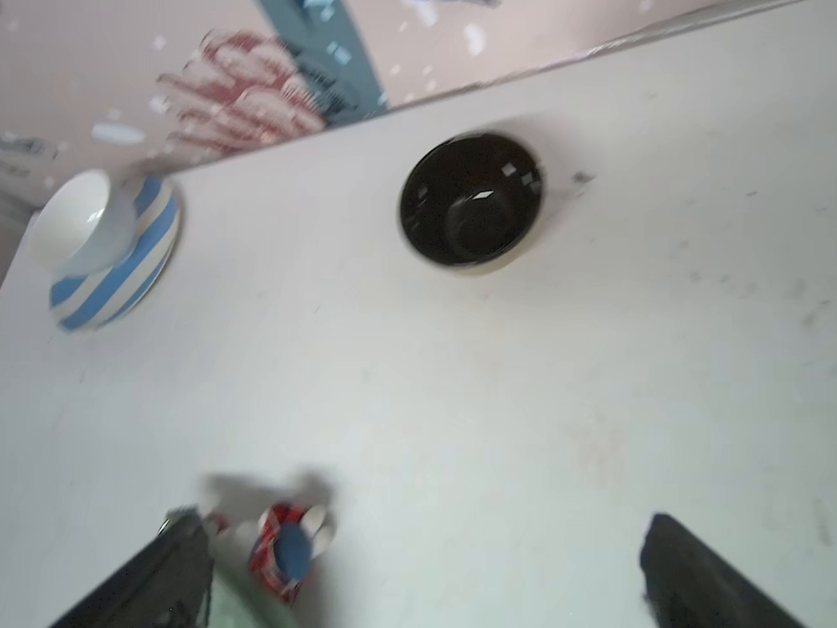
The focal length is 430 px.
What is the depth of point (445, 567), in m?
0.292
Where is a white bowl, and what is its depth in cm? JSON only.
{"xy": [81, 218], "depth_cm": 52.1}
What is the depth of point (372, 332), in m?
0.379
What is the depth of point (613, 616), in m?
0.252
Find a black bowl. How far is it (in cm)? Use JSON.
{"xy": [471, 196], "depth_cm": 36.3}
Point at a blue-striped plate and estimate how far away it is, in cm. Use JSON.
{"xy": [89, 301], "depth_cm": 52.3}
